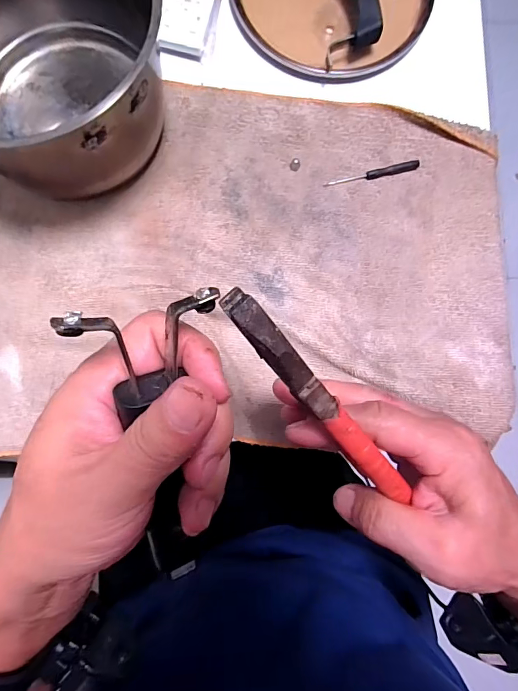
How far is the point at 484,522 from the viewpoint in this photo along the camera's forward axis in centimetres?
19.8

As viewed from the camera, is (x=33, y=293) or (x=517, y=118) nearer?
(x=33, y=293)

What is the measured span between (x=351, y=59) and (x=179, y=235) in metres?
0.217

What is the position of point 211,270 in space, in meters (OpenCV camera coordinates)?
(-0.039, -0.061, 0.327)

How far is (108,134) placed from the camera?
10.12 inches

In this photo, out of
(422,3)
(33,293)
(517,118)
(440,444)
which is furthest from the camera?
(517,118)

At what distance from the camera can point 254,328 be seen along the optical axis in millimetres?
162

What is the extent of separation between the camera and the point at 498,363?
332 mm

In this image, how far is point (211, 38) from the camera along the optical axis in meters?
0.350

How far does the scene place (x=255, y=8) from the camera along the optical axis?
0.353m

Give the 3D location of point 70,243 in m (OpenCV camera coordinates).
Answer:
(-0.153, -0.083, 0.327)

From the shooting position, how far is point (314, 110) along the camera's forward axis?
1.135ft

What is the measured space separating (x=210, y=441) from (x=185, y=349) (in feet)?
0.134

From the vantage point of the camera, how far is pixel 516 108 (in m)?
1.443

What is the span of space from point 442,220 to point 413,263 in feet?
0.150

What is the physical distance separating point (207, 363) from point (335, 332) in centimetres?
18.0

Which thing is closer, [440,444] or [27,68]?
[440,444]

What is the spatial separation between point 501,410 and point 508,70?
5.438 feet

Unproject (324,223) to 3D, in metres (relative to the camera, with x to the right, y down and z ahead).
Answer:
(0.055, -0.103, 0.340)

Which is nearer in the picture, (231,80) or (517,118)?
(231,80)

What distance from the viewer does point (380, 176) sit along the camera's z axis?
34.4 centimetres

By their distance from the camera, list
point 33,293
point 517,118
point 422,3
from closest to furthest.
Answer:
point 33,293
point 422,3
point 517,118

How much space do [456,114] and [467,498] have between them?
318 mm
